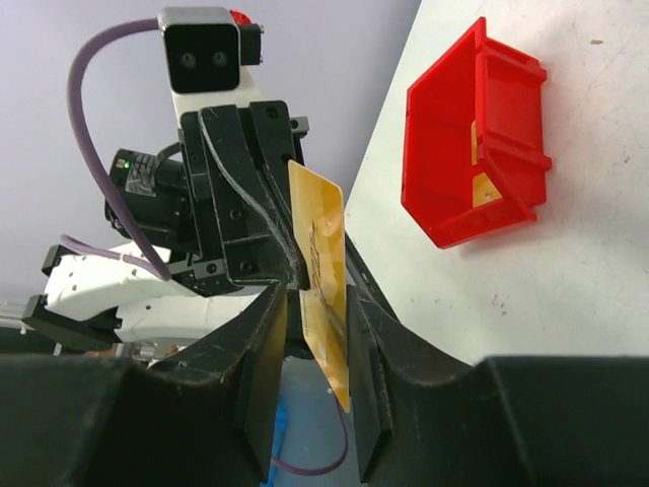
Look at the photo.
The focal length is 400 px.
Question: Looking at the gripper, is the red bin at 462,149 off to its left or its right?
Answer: Right.

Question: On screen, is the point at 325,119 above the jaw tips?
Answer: Yes.

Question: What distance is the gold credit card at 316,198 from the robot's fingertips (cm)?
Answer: 3.7 centimeters.

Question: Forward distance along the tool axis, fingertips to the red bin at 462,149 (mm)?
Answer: 282 millimeters.

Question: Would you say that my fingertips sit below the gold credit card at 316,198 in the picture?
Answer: Yes.

